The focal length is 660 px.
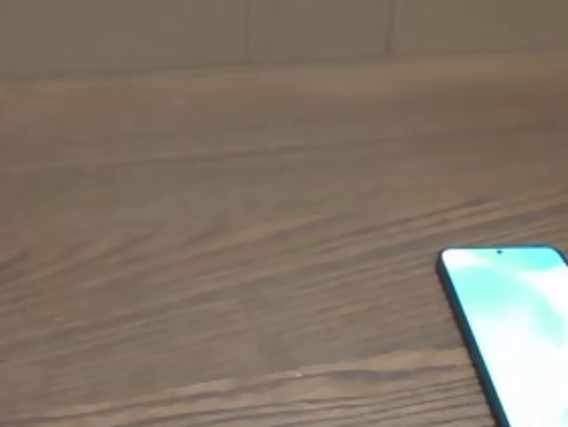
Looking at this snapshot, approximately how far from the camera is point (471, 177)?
0.47 metres

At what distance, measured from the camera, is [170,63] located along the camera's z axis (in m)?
0.61

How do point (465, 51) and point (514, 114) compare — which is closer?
point (514, 114)

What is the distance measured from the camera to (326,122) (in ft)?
1.75

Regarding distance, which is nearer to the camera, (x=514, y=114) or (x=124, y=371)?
(x=124, y=371)

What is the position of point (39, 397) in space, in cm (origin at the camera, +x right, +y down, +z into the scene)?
(-10.9, 8.1, 30.2)

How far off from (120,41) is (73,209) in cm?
22.8

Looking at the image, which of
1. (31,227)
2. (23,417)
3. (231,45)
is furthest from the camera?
(231,45)

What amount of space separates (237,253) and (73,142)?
0.593 ft

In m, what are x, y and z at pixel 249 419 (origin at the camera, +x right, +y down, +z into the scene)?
(-0.015, 0.089, 0.296)

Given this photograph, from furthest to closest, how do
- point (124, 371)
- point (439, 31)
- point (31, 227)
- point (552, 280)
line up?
point (439, 31) → point (31, 227) → point (552, 280) → point (124, 371)

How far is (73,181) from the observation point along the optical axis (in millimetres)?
446

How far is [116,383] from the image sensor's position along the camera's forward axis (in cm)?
31.0

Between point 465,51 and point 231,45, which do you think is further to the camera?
point 465,51

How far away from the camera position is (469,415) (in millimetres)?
302

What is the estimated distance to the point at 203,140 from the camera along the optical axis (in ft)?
1.65

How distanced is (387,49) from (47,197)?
1.230ft

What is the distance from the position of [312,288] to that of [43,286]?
0.475 feet

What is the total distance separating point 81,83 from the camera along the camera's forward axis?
0.58m

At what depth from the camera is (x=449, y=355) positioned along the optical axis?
13.02 inches

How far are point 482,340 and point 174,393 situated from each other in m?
0.15

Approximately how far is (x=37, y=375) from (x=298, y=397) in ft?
0.39

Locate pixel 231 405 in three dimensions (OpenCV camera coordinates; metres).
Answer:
(-0.023, 0.085, 0.303)
